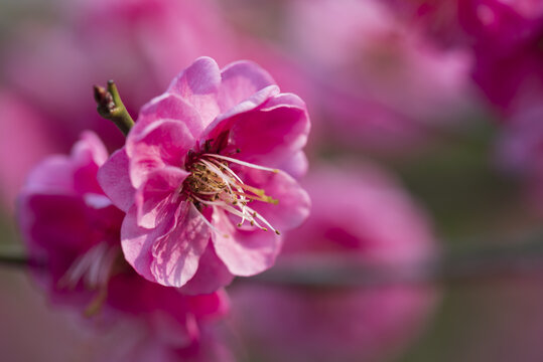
- For this image, is the green stem segment less than 17 centimetres away from the camera?
- yes
- i need the depth for the pink flower near (210, 176)
Give it in centimetres.
- Roughly 12 centimetres.
- How far into the scene is the pink petal near (165, 246), counting from the camera? Give it in centimetres.
- The depth is 12 centimetres.
- Need depth of the layered petal near (268, 131) from the camera. Give it in centimetres.
- It's about 12 centimetres away.
